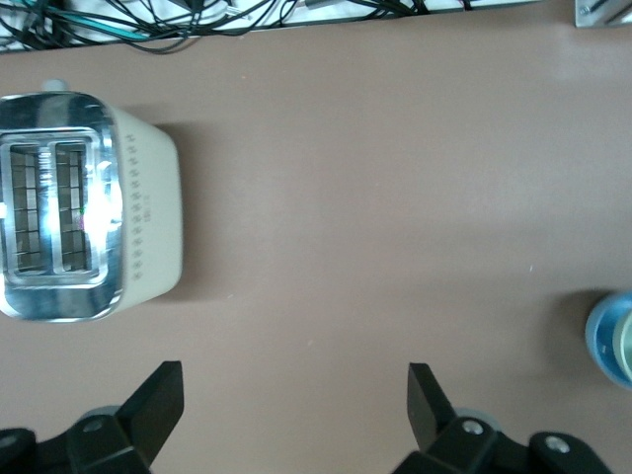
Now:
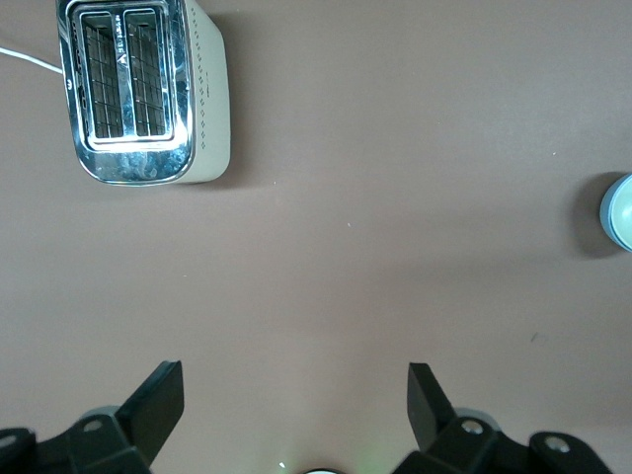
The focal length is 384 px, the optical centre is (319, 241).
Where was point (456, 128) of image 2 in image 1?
[424, 239]
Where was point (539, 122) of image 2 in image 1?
[513, 233]
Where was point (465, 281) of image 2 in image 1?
hidden
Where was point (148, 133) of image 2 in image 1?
[75, 267]
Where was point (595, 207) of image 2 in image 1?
[580, 326]
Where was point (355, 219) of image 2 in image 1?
[318, 335]
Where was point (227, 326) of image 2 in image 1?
[178, 452]
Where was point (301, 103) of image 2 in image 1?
[258, 212]
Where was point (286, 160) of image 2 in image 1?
[243, 272]
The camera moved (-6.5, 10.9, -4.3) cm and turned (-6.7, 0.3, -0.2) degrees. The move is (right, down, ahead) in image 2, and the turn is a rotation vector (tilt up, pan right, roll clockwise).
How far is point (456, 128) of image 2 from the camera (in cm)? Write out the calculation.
Match in image 1: (424, 239)
Lens distortion: small
Without the rotation = (424, 239) rotated by (6.7, -0.3, 0.2) degrees = (423, 194)
Parallax in y = 194 − 128 = 66 px
Pixels from centre = 194 − 241 = -47 px
Depth = (focal length × move down − pixels from centre × move ahead) / parallax = (384 × 10.9 − (-47) × (-4.3)) / 66 = (4185.6 − 202.1) / 66 = 3983.5 / 66 = 60.4 cm
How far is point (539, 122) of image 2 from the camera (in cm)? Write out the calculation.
Match in image 1: (513, 233)
Lens distortion: small
Without the rotation = (513, 233) rotated by (6.7, -0.3, 0.2) degrees = (512, 189)
Parallax in y = 189 − 122 = 67 px
Pixels from centre = 189 − 241 = -52 px
Depth = (focal length × move down − pixels from centre × move ahead) / parallax = (384 × 10.9 − (-52) × (-4.3)) / 67 = (4185.6 − 223.6) / 67 = 3962 / 67 = 59.1 cm
